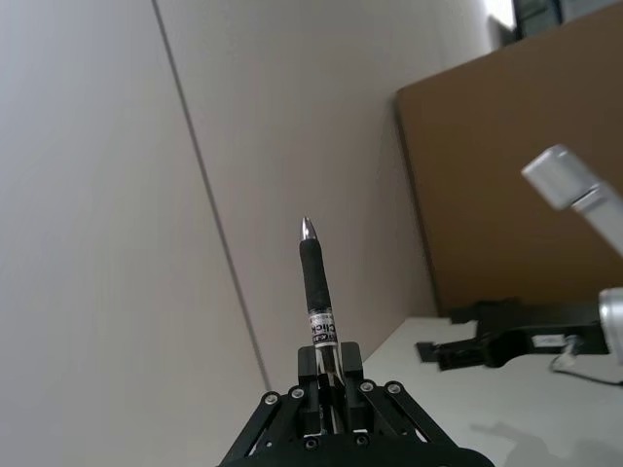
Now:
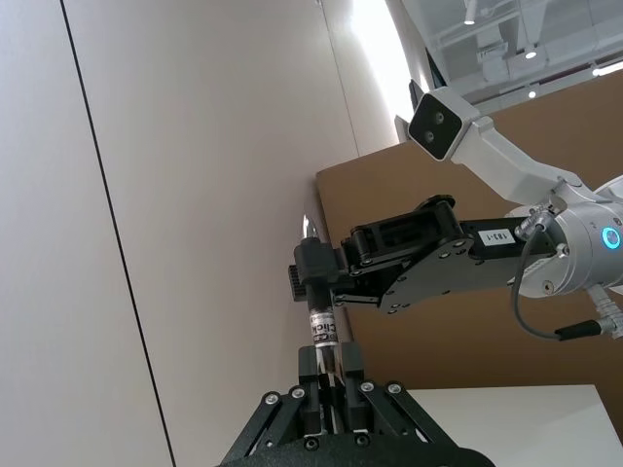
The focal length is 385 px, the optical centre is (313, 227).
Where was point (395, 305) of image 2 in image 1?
moved
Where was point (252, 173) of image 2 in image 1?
[329, 95]
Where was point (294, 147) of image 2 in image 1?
[372, 62]
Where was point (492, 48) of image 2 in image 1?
out of view
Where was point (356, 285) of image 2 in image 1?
moved
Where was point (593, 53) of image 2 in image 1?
out of view
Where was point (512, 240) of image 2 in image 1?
moved
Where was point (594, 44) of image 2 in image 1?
out of view
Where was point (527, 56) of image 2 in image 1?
out of view
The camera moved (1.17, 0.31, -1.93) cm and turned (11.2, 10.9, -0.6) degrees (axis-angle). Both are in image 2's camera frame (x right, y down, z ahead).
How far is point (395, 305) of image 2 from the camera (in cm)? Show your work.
Match in image 1: it moved, so can't triangulate
Depth ≈ 23.5 cm
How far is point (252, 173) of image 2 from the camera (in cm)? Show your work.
Match in image 1: (329, 95)
Lens distortion: small
With the camera's turn undone = (329, 95) rotated by (-11.2, -10.9, 0.6) degrees = (257, 174)
Parallax in x = 257 − 252 = 5 px, too small to triangulate
Depth ≈ 75.8 cm
